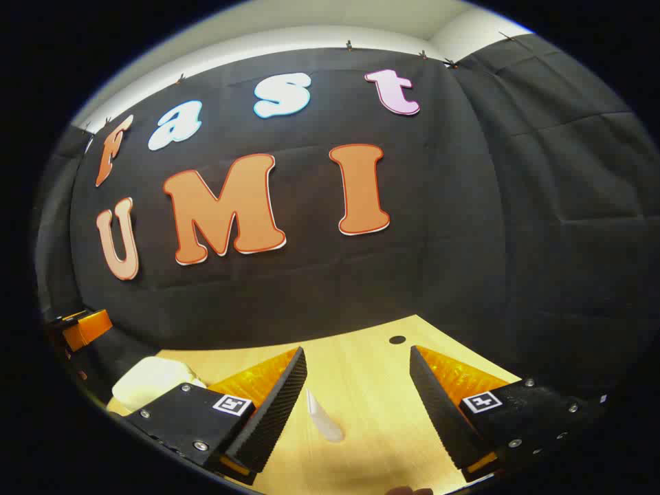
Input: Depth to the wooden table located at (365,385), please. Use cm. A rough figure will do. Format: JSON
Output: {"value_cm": 44}
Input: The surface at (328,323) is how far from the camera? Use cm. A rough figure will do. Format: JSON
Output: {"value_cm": 70}
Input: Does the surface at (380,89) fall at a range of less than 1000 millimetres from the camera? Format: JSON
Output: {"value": true}
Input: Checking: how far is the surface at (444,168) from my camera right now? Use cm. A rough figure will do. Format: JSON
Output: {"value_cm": 68}
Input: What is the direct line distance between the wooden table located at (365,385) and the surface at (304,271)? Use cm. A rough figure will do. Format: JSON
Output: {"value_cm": 40}
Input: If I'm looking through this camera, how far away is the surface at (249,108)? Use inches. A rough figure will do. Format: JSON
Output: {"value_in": 21}
